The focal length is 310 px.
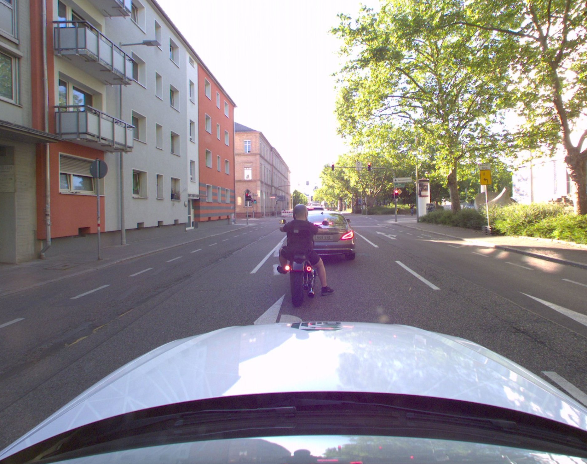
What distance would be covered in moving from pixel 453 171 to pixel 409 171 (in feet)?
100

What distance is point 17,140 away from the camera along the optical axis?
9173 millimetres

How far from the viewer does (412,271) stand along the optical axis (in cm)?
700

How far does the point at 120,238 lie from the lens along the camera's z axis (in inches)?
555

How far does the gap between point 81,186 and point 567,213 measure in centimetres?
1843

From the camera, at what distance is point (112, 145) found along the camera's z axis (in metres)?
11.4

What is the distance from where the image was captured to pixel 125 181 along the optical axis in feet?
46.2

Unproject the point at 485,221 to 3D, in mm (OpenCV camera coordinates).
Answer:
(9887, -561, 15105)

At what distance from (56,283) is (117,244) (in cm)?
676

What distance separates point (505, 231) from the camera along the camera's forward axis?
13.6m

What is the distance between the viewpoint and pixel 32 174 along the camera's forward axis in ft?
32.2

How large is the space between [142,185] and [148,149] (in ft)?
6.08

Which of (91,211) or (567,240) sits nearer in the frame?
(567,240)

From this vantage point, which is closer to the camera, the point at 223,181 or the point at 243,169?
the point at 223,181

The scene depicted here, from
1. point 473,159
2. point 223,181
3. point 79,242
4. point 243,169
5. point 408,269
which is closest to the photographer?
point 408,269

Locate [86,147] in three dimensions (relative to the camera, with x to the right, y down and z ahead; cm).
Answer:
(-764, -313, 1161)

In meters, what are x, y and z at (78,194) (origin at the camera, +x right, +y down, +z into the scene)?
(-7.59, -1.37, 11.31)

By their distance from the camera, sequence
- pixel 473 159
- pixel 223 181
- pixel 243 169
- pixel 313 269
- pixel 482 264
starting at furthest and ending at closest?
pixel 243 169
pixel 223 181
pixel 473 159
pixel 482 264
pixel 313 269

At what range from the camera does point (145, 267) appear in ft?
29.5

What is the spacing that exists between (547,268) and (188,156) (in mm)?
19853

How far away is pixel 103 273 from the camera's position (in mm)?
8476

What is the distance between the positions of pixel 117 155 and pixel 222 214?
14627 mm

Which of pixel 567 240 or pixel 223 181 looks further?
pixel 223 181
